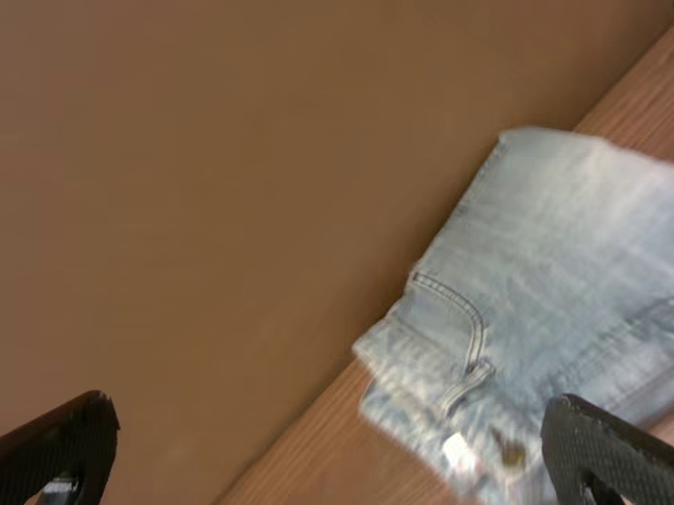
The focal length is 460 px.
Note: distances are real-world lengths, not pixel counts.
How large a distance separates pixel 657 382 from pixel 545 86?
0.277 metres

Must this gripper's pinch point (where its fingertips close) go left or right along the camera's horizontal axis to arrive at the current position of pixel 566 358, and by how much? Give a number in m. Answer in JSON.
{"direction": "right", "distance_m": 0.149}

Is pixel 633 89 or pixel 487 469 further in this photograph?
pixel 633 89

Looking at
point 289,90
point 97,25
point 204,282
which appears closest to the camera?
point 97,25

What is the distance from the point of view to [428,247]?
1.383 feet

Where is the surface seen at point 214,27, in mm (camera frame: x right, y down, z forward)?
(-73, -134, 266)

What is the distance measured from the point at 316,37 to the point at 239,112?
71mm

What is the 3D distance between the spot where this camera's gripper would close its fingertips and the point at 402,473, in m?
0.334

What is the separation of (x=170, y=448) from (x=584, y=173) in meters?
0.433

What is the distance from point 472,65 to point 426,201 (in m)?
0.122

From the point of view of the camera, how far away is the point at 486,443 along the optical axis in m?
0.290

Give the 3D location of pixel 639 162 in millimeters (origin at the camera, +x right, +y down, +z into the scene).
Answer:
(218, -65, 329)

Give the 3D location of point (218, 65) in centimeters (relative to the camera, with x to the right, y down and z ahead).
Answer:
(-7.3, -11.6, 27.8)

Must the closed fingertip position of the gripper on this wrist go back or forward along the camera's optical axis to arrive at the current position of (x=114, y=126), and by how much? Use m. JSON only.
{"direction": "forward", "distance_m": 0.172}

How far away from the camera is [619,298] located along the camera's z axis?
290 millimetres

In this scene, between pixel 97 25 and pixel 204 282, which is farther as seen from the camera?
pixel 204 282

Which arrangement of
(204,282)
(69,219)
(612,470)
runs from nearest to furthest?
(612,470) → (69,219) → (204,282)

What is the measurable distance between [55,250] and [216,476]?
12.47 inches

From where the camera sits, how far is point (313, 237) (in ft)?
1.256

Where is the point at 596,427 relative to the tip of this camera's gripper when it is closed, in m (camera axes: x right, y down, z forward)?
(0.046, -0.005, -0.017)

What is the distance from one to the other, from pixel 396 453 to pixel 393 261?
0.570 feet

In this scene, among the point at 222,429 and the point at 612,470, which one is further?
the point at 222,429

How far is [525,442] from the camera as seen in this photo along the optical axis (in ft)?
0.904

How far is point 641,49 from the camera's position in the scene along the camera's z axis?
0.453 m

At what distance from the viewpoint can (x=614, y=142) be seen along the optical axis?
39.8cm

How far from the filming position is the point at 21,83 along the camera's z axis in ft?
0.770

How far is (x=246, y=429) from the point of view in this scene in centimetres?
46.8
